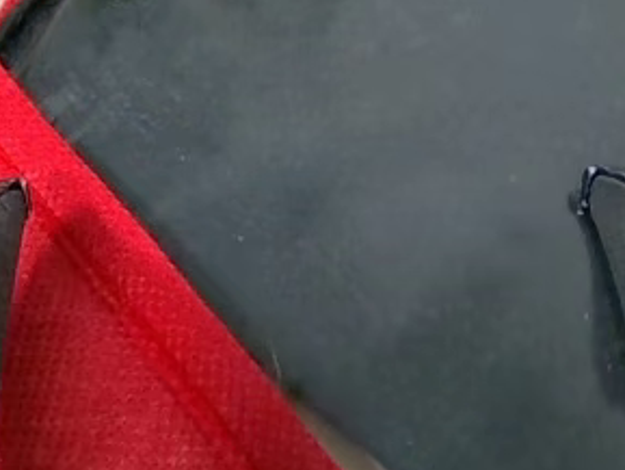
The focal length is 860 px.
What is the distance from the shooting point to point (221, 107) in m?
0.123

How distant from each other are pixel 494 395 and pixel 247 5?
66 millimetres

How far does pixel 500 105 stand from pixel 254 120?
3.4cm

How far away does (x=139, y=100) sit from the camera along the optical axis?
0.406 feet

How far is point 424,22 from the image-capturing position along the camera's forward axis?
125 mm

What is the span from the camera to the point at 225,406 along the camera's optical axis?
0.312 ft

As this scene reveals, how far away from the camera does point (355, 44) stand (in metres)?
0.125

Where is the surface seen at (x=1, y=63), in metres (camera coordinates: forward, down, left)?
(0.121, -0.025, 0.046)

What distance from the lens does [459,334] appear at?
108mm

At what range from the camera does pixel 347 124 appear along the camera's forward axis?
120mm

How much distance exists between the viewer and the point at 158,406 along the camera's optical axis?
3.84 inches

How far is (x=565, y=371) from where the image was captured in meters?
0.106

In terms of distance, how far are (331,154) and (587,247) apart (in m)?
0.035

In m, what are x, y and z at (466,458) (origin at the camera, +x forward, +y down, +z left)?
(0.104, 0.025, -0.018)

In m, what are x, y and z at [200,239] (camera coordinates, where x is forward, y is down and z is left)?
(0.115, 0.001, 0.015)
